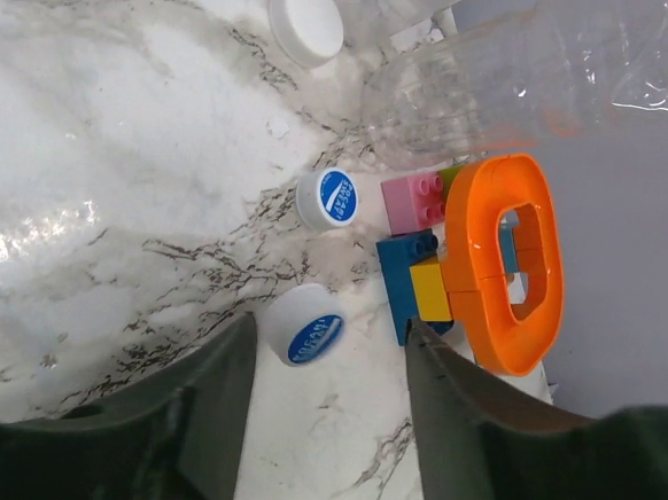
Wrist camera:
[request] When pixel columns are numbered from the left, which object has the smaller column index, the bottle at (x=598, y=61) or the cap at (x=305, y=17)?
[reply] the cap
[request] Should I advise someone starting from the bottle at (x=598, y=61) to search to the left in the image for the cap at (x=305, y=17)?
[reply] yes
